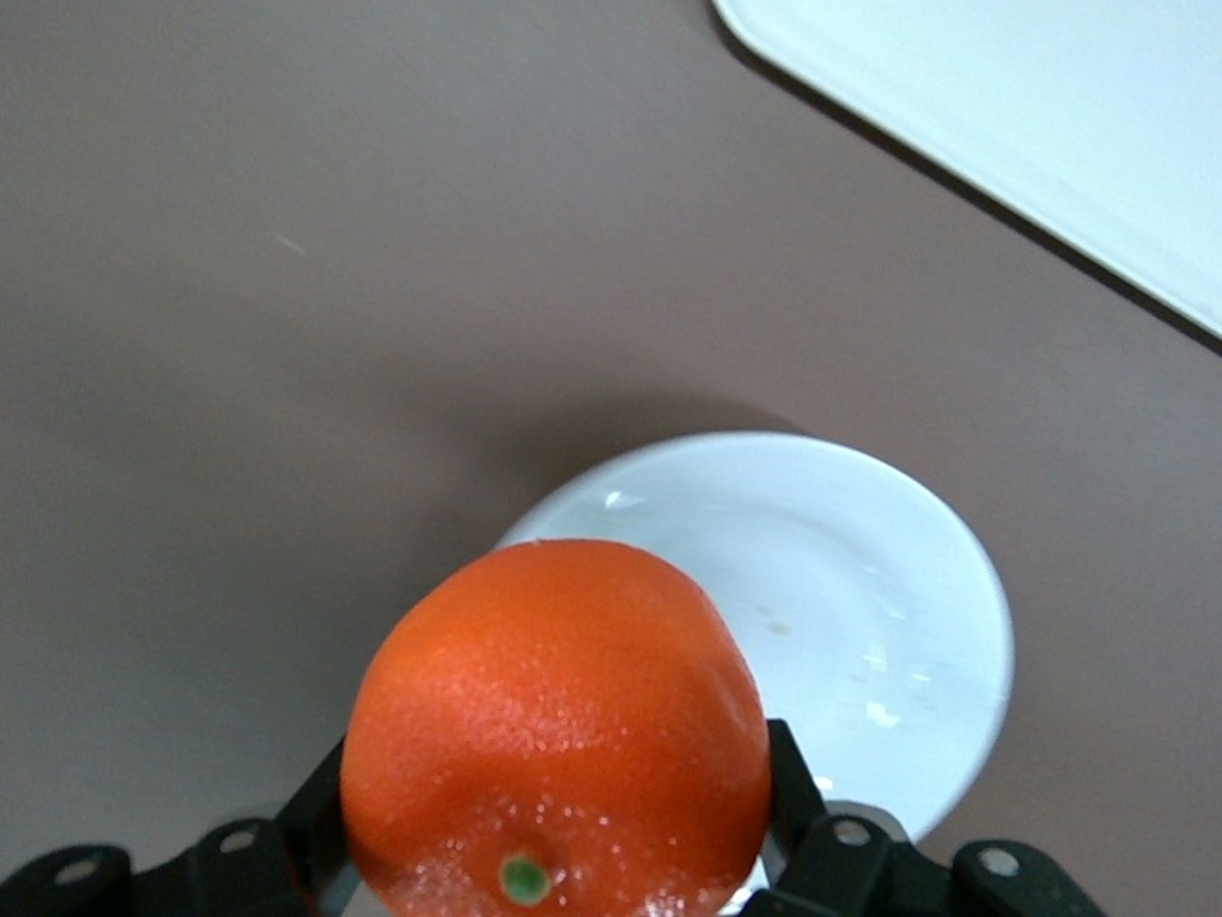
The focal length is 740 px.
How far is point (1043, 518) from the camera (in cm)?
31.6
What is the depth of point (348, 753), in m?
0.13
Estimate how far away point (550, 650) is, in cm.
12.1
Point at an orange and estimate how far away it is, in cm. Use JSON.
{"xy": [558, 740], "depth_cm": 11.3}
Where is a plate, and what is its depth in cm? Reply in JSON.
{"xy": [860, 597], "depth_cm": 29.8}
